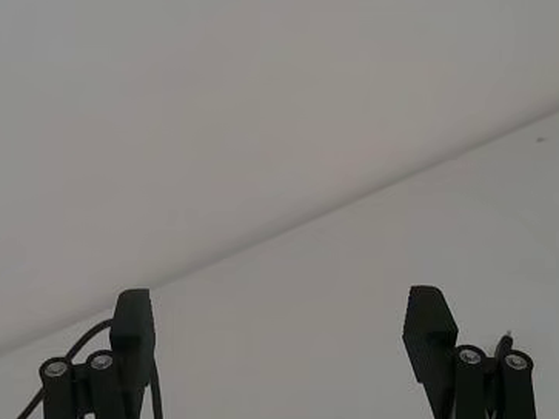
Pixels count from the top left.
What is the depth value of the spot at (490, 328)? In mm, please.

456 millimeters.

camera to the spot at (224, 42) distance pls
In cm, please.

48.5 centimeters.

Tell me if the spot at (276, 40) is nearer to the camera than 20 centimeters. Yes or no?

No.

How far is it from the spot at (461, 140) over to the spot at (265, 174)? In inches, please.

10.5 inches.

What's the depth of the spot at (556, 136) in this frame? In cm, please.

74.6 centimeters.

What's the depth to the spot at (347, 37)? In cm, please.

55.7 centimeters.

